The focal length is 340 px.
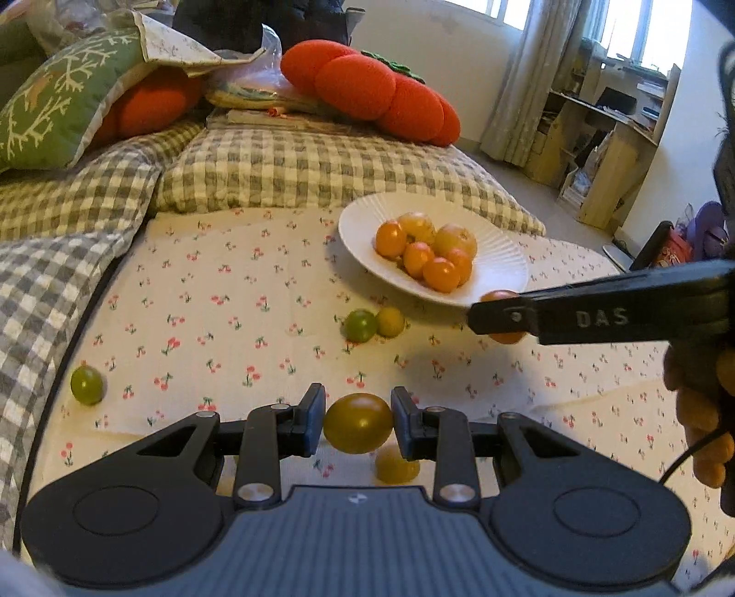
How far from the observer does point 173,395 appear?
0.224 m

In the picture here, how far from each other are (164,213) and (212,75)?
0.349m

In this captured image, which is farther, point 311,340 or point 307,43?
point 307,43

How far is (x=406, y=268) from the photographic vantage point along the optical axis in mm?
340

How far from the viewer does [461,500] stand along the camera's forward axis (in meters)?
0.058

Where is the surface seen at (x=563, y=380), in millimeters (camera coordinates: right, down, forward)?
(211, 67, 299)

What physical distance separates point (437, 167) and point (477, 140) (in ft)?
7.281

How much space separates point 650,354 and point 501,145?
218.2cm

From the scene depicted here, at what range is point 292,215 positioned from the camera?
412mm

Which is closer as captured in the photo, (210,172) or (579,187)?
(210,172)

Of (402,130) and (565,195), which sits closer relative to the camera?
(402,130)

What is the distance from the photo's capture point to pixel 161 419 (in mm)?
208

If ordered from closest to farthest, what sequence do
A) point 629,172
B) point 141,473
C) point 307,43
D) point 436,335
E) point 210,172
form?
point 141,473, point 436,335, point 210,172, point 307,43, point 629,172

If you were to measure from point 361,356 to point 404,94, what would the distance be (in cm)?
44.3

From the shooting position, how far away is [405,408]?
12.6 cm

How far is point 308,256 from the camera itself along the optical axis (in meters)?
0.366

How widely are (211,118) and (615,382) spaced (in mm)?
670

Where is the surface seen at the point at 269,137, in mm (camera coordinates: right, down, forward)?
(-128, -260, 443)

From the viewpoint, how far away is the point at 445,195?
0.467m

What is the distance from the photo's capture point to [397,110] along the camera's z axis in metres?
0.479

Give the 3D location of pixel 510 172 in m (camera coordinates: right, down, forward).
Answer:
(1.086, -1.007, 2.108)

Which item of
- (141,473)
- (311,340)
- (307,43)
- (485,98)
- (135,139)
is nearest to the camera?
(141,473)

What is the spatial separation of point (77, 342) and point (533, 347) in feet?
1.471
